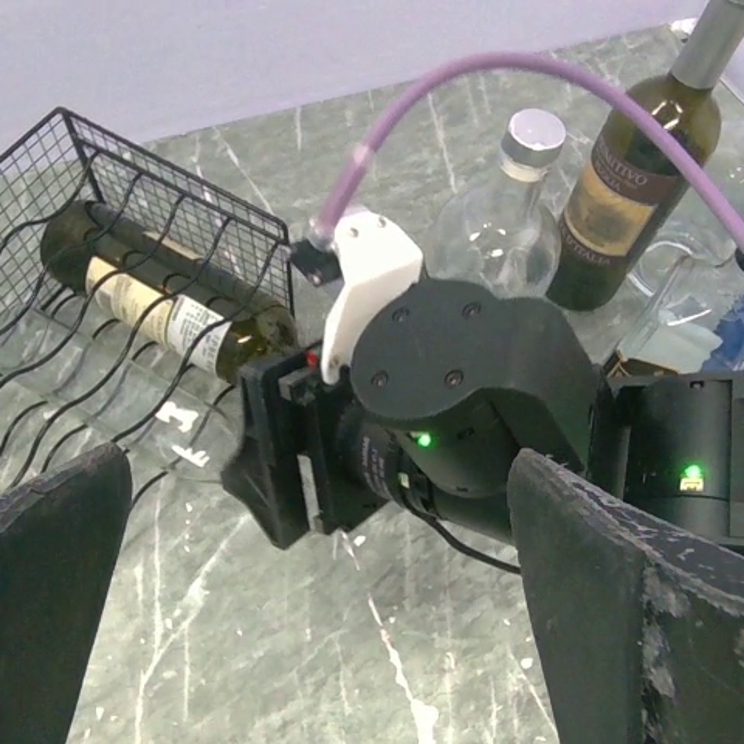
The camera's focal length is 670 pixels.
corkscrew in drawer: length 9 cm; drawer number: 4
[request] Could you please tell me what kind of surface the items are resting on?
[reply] A grey-green, marble-look surface
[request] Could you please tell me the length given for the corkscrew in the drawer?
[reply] 9 cm
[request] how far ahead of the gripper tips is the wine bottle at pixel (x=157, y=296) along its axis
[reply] 273 mm in the pointing direction.
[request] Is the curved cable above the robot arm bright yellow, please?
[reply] No, it's purple.
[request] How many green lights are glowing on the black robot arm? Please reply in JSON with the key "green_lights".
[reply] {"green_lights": 2}
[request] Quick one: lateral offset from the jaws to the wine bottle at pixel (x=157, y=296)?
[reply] Roughly 135 mm to the left for the wine bottle at pixel (x=157, y=296).
